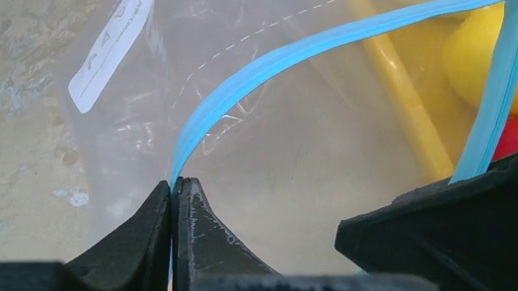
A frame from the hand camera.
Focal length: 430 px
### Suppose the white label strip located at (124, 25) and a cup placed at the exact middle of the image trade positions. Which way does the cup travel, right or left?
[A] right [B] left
B

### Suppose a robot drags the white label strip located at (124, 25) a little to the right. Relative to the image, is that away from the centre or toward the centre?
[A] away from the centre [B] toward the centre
B

